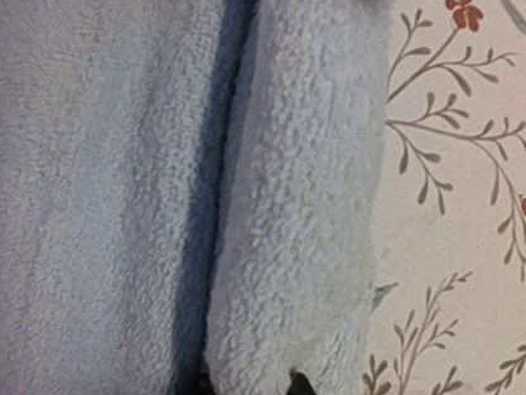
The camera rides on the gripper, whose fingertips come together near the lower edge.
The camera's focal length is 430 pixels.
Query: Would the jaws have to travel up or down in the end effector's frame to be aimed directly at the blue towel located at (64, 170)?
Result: up
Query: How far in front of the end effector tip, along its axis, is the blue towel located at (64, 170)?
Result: 3 centimetres
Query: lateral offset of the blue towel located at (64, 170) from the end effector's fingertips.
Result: 5 centimetres to the left
